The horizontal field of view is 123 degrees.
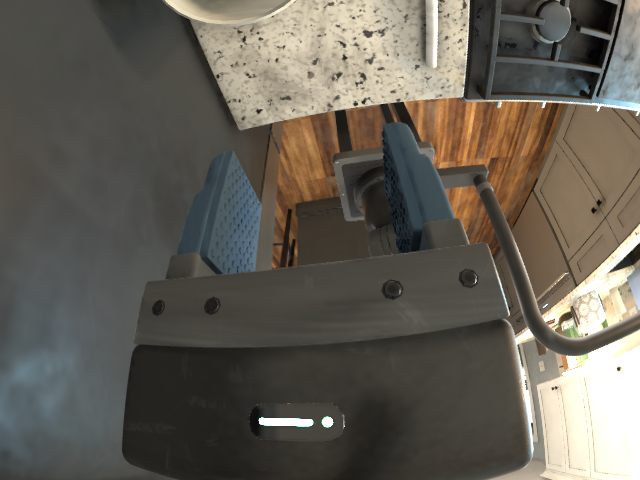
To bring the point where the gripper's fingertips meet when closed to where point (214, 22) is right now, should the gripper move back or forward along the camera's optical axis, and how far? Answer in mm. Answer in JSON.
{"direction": "forward", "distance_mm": 47}

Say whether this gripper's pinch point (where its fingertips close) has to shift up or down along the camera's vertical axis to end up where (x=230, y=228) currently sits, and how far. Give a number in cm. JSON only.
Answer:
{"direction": "down", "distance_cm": 2.7}

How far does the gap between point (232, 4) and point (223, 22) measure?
5.8 centimetres

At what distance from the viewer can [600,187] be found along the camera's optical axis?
1.018 m

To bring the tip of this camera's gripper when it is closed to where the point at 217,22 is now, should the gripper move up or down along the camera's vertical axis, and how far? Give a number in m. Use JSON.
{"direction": "up", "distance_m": 0.135}

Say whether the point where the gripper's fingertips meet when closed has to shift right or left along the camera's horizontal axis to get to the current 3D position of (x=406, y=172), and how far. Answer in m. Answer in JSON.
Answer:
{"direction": "right", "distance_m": 0.030}

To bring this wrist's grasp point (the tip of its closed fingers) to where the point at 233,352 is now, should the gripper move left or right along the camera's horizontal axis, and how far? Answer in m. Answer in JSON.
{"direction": "left", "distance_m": 0.017}

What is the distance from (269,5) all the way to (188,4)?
6.7cm

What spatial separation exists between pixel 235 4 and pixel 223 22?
0.059 metres

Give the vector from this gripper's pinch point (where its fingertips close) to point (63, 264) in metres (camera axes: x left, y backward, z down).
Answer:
(0.161, -0.012, 0.047)

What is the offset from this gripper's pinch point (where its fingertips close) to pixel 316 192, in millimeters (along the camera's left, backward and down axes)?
(20, -1784, -277)

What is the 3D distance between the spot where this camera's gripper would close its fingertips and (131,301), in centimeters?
18.3

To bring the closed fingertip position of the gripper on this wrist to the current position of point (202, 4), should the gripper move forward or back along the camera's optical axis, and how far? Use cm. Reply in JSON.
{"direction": "forward", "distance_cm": 5.5}

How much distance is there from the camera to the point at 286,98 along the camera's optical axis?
404 mm

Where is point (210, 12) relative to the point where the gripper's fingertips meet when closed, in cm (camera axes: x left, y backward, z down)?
(8.7, -5.3, -15.4)

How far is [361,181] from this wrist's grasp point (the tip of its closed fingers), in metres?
0.430

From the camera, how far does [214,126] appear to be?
0.386 m

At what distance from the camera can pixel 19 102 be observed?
9.9 centimetres

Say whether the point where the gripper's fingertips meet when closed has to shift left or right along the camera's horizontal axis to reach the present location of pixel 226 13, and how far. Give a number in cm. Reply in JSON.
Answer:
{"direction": "left", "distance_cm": 7.5}

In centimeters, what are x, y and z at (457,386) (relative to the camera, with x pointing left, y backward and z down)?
(-2.6, -4.8, 2.8)
